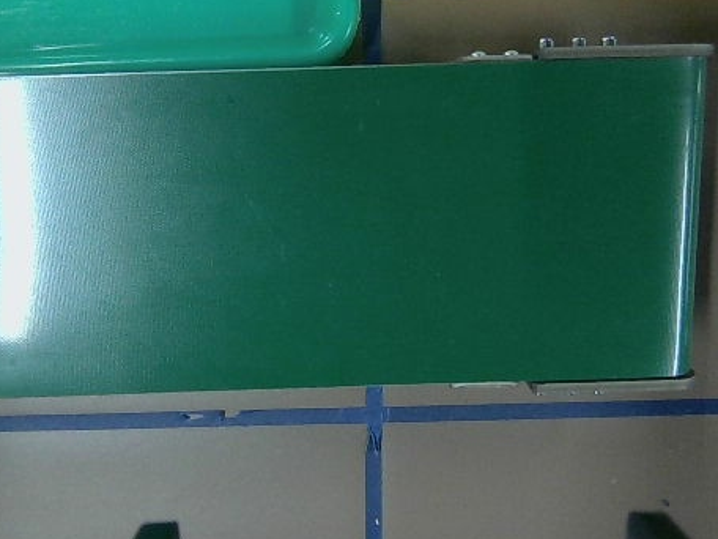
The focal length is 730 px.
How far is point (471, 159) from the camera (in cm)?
33.2
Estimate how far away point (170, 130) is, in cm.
33.0
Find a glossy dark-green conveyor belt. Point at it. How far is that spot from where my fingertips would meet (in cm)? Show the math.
Where the fingertips would meet: pixel (398, 533), depth ≈ 16.0 cm
Glossy dark-green conveyor belt: pixel (470, 221), depth ≈ 33.8 cm
Forward = object depth - fingertip depth = 33.8 - 16.0 = 17.8 cm
Right of the fingertips ≈ 4.6 cm
Down from the fingertips ≈ -8.0 cm
Distance = √(forward² + right² + down²) = √(17.8² + 4.6² + (-8.0)²) = 20.0 cm
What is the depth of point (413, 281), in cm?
34.3
